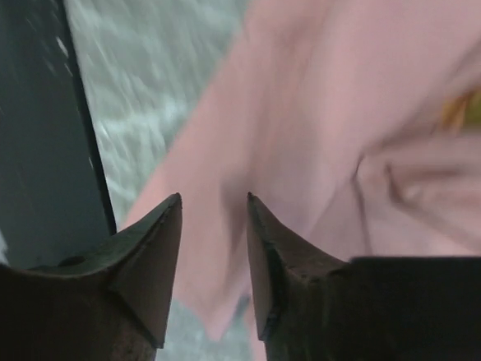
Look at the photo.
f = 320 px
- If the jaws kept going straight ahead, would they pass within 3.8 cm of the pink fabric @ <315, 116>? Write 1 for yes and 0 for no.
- 0
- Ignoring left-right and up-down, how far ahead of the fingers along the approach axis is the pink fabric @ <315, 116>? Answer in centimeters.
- Roughly 3.3 cm ahead of the tips.
